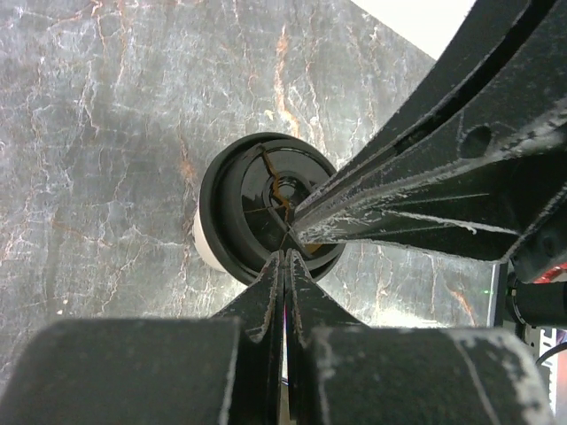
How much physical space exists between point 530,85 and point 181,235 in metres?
0.248

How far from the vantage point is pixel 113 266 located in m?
0.253

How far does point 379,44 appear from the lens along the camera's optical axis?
40.4cm

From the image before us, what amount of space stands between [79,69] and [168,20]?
8.9 cm

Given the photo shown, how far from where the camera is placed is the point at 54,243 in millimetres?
240

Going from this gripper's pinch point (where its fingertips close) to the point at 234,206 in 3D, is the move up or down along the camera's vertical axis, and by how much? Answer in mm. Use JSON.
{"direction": "up", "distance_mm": 22}

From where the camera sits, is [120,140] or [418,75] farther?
[418,75]

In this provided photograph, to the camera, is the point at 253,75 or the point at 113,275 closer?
the point at 113,275

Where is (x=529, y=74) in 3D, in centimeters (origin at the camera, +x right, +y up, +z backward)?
(5.2, 3.0, -7.5)

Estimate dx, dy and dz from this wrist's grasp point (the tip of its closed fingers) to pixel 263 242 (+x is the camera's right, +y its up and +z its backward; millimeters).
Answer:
(-11, 4, -24)

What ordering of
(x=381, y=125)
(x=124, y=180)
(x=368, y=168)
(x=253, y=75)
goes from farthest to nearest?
(x=381, y=125), (x=253, y=75), (x=124, y=180), (x=368, y=168)

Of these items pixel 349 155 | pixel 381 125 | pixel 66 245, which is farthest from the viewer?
pixel 381 125

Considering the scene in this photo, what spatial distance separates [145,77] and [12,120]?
9.9 centimetres

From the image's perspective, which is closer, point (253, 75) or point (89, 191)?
point (89, 191)

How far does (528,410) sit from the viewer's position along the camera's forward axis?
2.9cm

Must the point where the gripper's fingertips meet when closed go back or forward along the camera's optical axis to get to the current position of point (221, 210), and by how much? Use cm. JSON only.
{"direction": "forward", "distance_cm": 2.2}

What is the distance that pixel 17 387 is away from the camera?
3.1 cm

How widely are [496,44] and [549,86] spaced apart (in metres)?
0.020

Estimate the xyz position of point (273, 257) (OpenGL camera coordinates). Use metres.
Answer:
(-0.006, -0.017, -0.132)

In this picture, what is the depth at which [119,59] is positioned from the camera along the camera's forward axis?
0.279 metres

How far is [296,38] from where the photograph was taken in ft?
1.166

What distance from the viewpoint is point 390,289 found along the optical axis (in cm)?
35.2

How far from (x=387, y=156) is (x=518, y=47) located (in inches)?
1.72

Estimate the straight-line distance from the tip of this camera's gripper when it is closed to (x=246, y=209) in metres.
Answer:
0.037

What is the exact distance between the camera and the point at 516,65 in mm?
78

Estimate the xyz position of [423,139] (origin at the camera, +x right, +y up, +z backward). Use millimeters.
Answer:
(39, 22, -101)

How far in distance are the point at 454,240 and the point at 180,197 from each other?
8.34 inches
